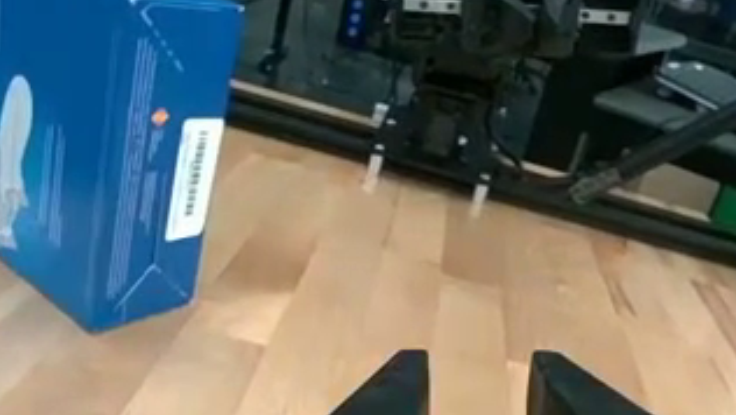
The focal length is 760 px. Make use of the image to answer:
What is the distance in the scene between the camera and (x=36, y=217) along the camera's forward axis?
16.33 inches

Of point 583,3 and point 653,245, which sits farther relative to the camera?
point 653,245

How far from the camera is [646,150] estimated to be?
726mm

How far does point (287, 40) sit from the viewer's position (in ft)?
11.325

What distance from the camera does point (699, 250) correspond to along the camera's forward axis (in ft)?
2.453

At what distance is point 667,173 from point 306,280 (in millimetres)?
644

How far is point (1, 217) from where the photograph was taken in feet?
1.439

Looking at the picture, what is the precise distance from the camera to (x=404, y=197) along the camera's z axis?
2.333 feet

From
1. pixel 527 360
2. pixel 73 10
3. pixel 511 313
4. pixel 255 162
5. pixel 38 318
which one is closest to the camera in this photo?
pixel 73 10

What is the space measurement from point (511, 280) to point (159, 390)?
1.012 feet

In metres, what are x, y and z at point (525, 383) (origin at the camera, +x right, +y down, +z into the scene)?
(0.096, 0.108, 0.451)

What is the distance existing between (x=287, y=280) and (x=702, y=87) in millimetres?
902

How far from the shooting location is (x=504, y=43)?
1.752 ft

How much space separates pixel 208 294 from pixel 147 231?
78 millimetres

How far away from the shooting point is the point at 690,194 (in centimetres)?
97.3

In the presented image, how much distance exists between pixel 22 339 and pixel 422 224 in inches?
14.01

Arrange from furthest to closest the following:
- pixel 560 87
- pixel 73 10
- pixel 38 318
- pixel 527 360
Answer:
pixel 560 87
pixel 527 360
pixel 38 318
pixel 73 10

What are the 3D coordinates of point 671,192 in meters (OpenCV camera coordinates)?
(0.401, -0.020, 0.973)

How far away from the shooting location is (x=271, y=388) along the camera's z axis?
1.288 ft

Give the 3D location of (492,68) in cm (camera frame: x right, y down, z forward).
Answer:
(11.8, -13.0, 71.4)

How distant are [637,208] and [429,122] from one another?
235 mm

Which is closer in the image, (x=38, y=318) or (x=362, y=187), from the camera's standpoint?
(x=38, y=318)

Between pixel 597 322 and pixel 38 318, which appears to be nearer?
pixel 38 318
